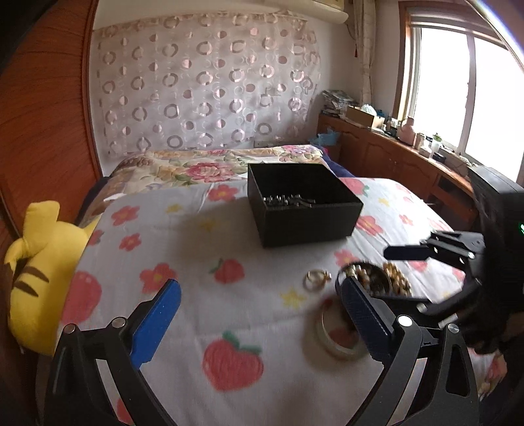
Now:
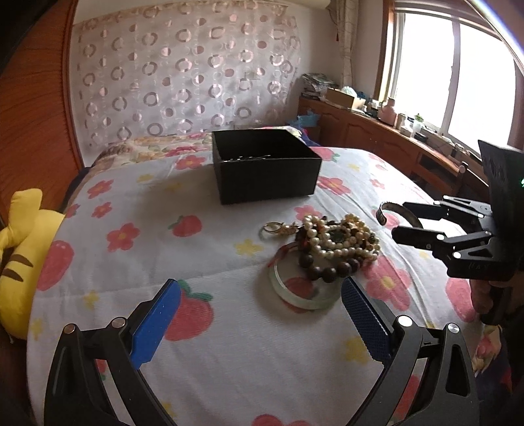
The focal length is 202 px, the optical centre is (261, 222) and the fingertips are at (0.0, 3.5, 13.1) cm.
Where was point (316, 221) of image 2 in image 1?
[359, 272]
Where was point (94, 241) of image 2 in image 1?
[125, 278]
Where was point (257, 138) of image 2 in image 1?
[294, 174]
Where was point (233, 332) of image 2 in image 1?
[283, 383]
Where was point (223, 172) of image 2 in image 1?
[268, 219]
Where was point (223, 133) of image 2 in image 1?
[260, 166]
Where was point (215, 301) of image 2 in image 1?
[264, 354]
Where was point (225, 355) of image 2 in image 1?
[276, 404]
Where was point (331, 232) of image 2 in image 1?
[372, 282]
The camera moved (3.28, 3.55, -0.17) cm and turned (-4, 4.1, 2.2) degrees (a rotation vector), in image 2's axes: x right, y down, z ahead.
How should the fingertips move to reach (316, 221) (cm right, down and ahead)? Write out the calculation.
Same point in image 1: (359, 272)
Lens distortion: too large to triangulate
Estimated depth ≈ 19.1 cm
Right of the camera ≈ 5.4 cm
Down from the camera ≈ -0.2 cm
Offset = (right, down, depth) − fingertips = (5.4, -0.2, 19.1) − (0.0, 3.5, 13.1) = (5.4, -3.7, 6.0) cm
Between the fingers? no
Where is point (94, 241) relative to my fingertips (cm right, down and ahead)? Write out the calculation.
Same point in image 1: (125, 278)
Lens distortion: too large to triangulate
Estimated depth ≈ 17.6 cm
Right of the camera ≈ -19.7 cm
Down from the camera ≈ 2.1 cm
Offset = (right, down, depth) − fingertips = (-19.7, 2.1, 17.6) − (0.0, 3.5, 13.1) = (-19.7, -1.4, 4.5) cm
Between the fingers? no
